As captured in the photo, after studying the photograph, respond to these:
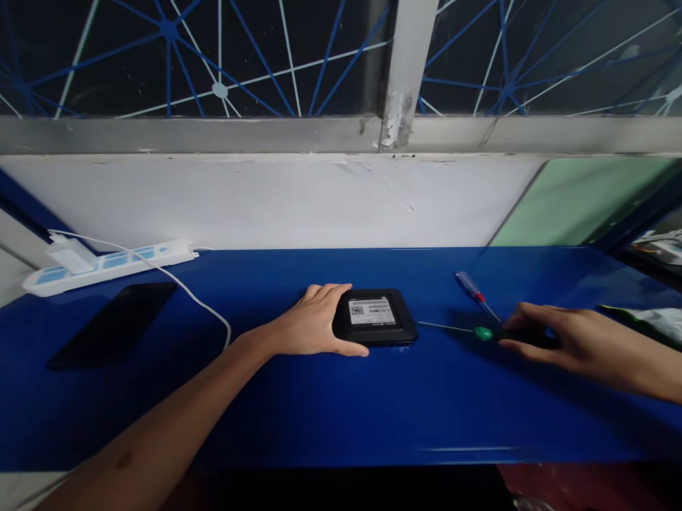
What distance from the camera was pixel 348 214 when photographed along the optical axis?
1.460 ft

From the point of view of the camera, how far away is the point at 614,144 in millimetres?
434

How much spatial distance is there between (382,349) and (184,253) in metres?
0.43

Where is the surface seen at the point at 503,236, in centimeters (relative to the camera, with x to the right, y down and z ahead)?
(36.5, -5.7, 50.0)

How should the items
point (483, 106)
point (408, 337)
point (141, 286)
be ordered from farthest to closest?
point (141, 286), point (483, 106), point (408, 337)

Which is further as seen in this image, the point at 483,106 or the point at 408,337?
the point at 483,106

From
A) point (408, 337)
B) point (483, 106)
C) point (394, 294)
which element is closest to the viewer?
point (408, 337)

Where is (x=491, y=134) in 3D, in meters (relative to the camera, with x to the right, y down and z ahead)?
(0.293, -0.312, 0.430)

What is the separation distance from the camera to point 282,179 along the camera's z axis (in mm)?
383

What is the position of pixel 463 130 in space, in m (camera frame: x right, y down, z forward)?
(0.235, -0.318, 0.423)

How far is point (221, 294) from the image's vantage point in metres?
0.39

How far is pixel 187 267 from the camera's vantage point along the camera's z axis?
1.450ft

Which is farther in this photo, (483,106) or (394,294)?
(483,106)

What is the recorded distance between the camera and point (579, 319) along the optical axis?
0.21 meters

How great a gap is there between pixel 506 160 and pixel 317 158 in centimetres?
33.6

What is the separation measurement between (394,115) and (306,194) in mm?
227

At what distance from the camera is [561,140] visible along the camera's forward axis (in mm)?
433

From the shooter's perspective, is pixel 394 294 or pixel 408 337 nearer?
pixel 408 337

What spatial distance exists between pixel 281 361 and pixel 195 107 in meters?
0.52

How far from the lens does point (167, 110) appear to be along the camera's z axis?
1.182 feet

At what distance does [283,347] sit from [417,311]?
0.23 m

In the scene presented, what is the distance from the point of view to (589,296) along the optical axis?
0.64 metres

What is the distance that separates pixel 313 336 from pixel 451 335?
180mm
